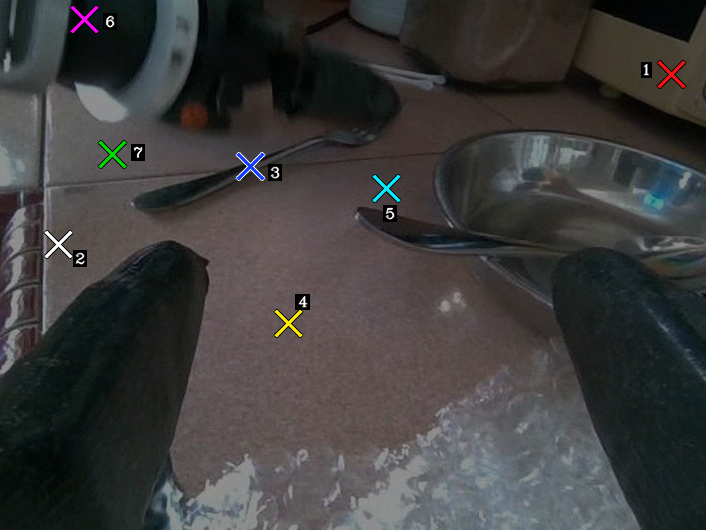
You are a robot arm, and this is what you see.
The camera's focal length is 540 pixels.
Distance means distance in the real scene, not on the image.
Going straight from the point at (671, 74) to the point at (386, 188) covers 23.5 cm.
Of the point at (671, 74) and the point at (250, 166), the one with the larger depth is the point at (671, 74).
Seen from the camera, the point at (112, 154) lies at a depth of 27.2 cm.
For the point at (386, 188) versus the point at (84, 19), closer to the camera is the point at (84, 19).
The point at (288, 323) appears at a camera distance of 18.8 cm.
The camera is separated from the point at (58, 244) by 21.0 cm.
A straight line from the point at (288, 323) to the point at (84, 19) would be 11.5 cm long.
